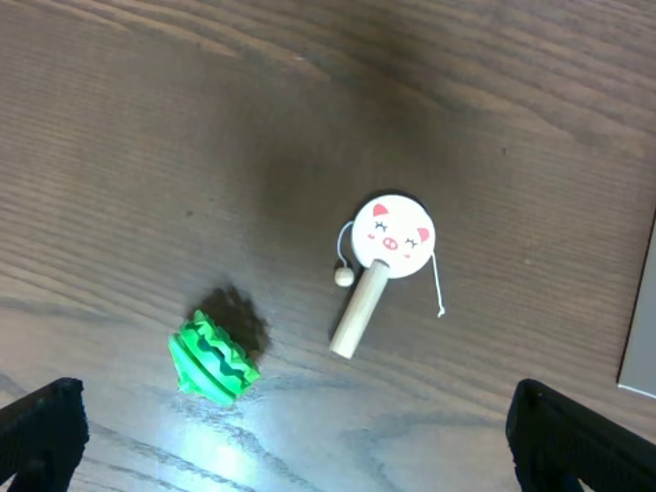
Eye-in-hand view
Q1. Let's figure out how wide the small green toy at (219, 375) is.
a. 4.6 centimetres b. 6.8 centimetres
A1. a

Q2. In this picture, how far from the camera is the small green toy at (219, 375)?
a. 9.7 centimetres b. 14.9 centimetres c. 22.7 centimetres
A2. c

